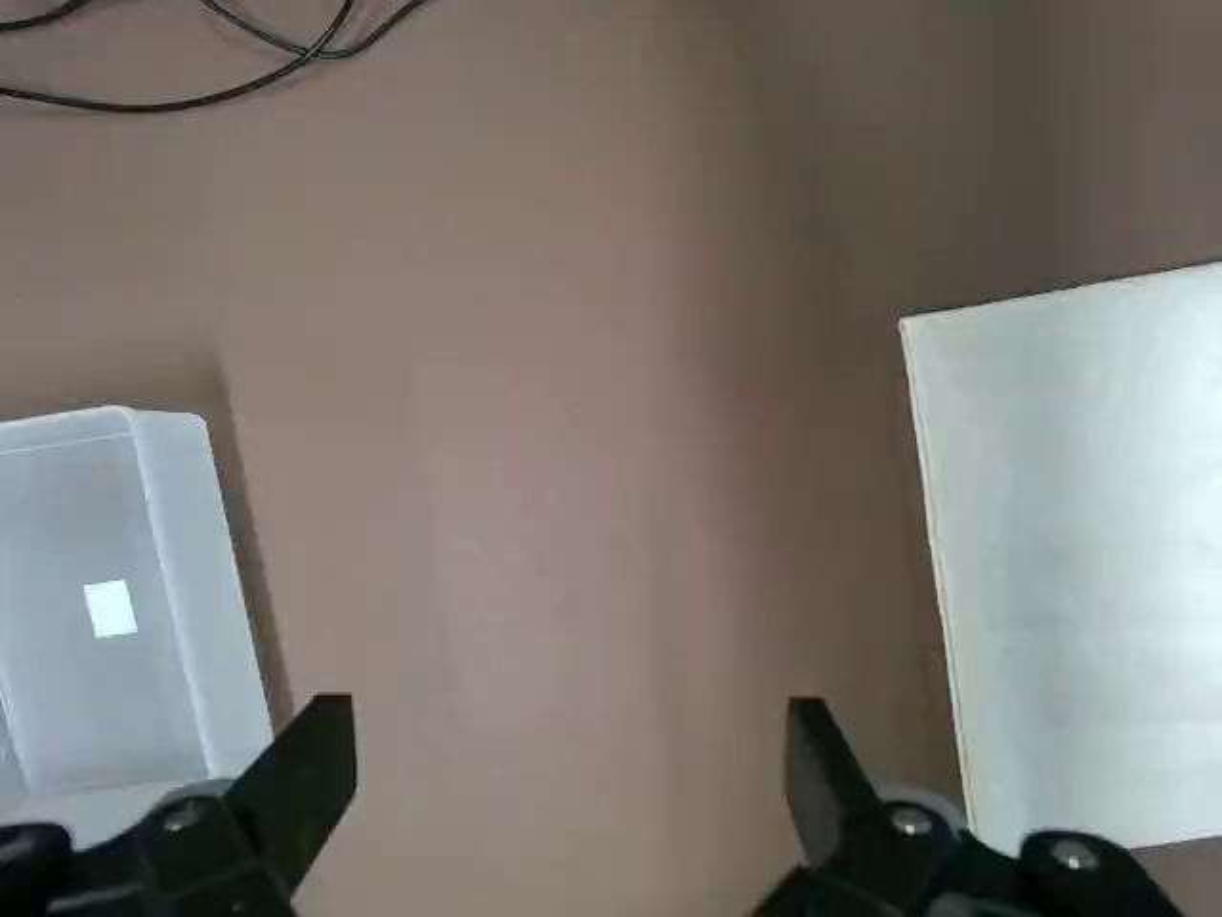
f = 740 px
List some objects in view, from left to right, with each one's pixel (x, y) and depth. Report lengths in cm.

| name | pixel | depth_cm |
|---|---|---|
| translucent plastic bin | [128, 669] | 62.0 |
| black cable | [306, 56] | 56.6 |
| white board | [1070, 444] | 58.1 |

